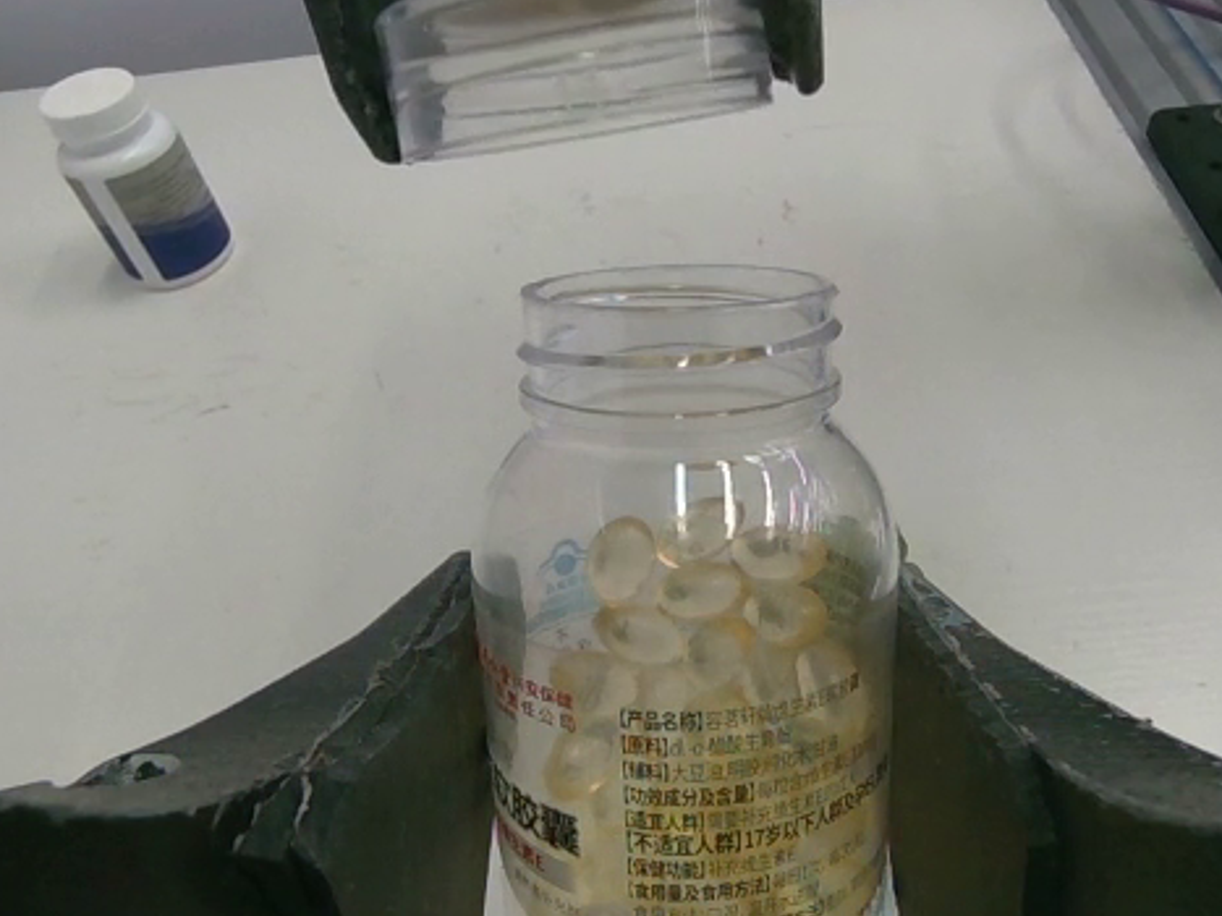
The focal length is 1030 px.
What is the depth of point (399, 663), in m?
0.101
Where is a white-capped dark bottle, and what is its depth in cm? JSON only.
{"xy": [126, 171], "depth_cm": 42.5}
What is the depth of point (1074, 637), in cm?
32.0
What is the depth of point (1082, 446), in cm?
36.8
